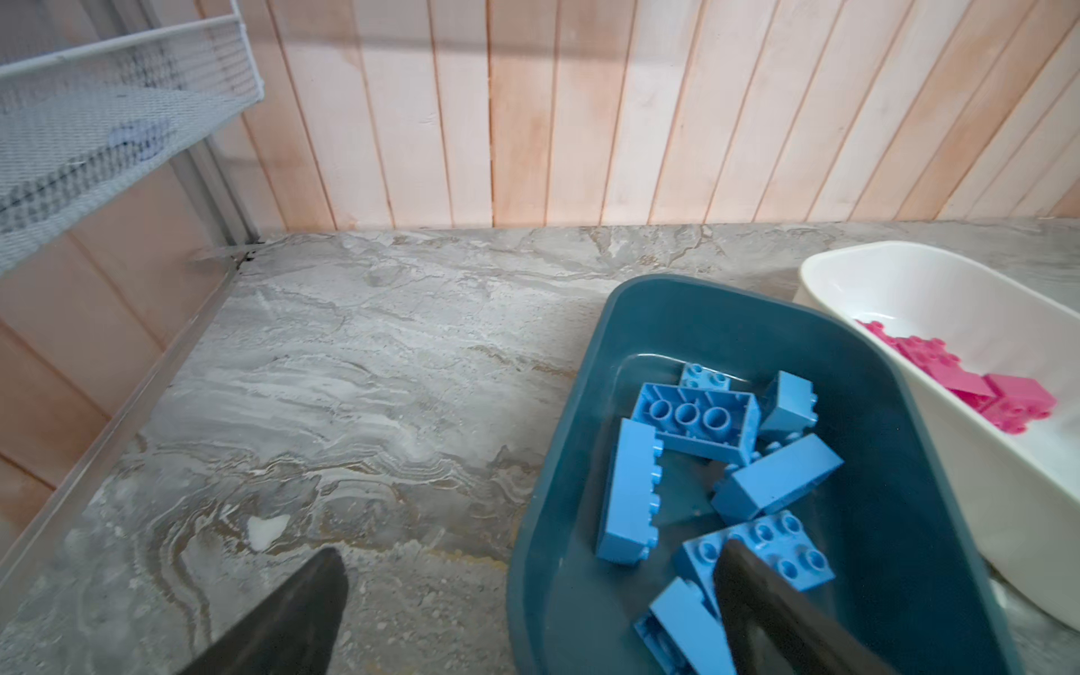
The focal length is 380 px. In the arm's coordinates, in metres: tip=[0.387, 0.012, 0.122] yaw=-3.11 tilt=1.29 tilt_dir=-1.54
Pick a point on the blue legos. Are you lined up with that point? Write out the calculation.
Blue legos: at (695, 421)
Going straight down, the gripper lands at: (522, 620)
Offset right in the picture: about 0.096 m
Offset up in the picture: about 0.094 m
Picture right, in the arm's axes = (cos(yaw), sin(yaw)) = (cos(-3.11), sin(-3.11)) = (-1.000, -0.032)
Picture up, in the arm's axes = (-sin(yaw), cos(yaw)) = (0.032, -1.000)
Move = offset right * picture right + offset up * picture up = 0.096 * (-1.000, -0.032) + 0.094 * (0.032, -1.000) = (-0.093, -0.097) m
Goal = tip + move = (0.387, 0.012) + (-0.093, -0.097) = (0.294, -0.085) m
Distance to move = sqrt((-0.093)^2 + (-0.097)^2) = 0.134 m
Lined up (within 0.02 m)? 0.134 >= 0.02, so no
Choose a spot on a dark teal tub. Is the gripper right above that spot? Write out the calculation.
Dark teal tub: at (730, 315)
Going straight down, the gripper lands at: (522, 620)
Offset right in the picture: about 0.142 m
Offset up in the picture: about 0.170 m
Picture right, in the arm's axes = (cos(yaw), sin(yaw)) = (cos(-3.11), sin(-3.11)) = (-1.000, -0.032)
Picture up, in the arm's axes = (-sin(yaw), cos(yaw)) = (0.032, -1.000)
Move = offset right * picture right + offset up * picture up = 0.142 * (-1.000, -0.032) + 0.170 * (0.032, -1.000) = (-0.137, -0.175) m
Goal = tip + move = (0.387, 0.012) + (-0.137, -0.175) = (0.250, -0.163) m
Distance to move = sqrt((-0.137)^2 + (-0.175)^2) = 0.222 m
Lined up (within 0.02 m)? 0.222 >= 0.02, so no
